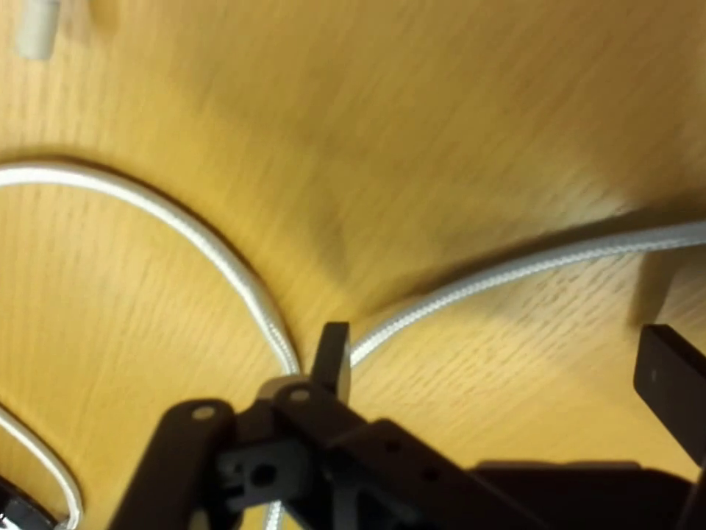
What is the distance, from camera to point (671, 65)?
0.379 ft

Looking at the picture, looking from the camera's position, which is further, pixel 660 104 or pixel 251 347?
pixel 251 347

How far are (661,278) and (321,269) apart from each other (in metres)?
0.105

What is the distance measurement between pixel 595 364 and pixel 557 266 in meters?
0.045

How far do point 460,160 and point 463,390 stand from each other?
0.095 meters

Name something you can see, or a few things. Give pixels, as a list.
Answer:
- rope (656, 238)

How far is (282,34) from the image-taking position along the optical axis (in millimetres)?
136

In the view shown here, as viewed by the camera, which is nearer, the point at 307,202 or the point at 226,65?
the point at 226,65

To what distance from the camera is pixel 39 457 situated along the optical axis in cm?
32.1

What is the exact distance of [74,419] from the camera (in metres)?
0.290

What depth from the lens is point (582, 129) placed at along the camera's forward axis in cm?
13.0

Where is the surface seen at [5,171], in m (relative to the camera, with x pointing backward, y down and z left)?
(-0.187, -0.031, 0.114)

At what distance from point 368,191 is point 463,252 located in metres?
0.034

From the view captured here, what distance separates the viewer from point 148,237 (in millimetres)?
195

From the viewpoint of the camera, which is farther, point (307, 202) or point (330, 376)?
point (307, 202)

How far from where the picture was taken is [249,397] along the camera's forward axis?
0.791 ft

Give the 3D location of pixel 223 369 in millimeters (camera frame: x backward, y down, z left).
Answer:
(-233, 44, 54)

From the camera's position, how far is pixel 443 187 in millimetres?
151
